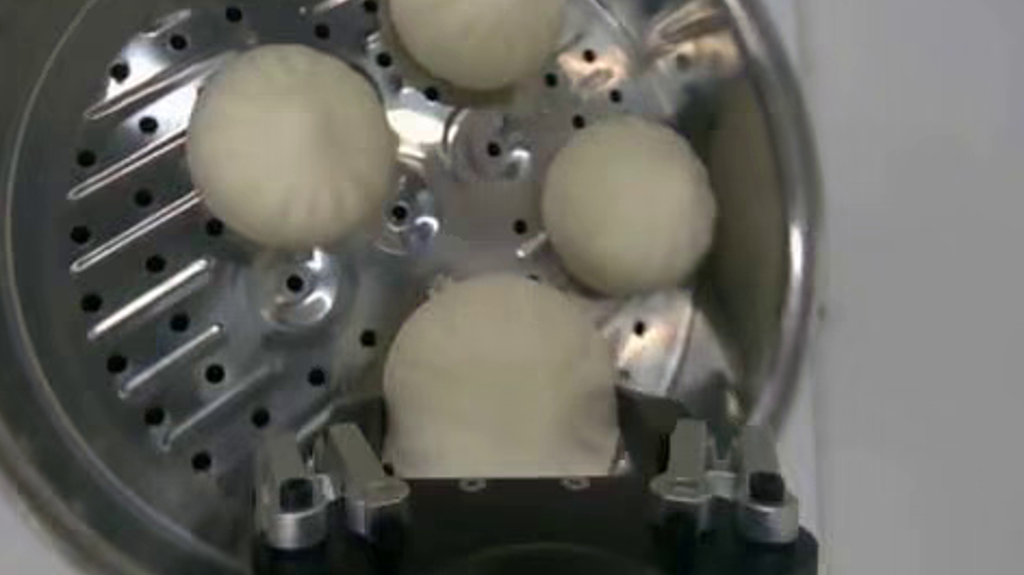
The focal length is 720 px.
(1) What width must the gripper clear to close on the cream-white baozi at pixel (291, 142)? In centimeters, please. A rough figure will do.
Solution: 7 centimetres
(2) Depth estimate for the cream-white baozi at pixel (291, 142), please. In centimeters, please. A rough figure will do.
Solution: 24 centimetres
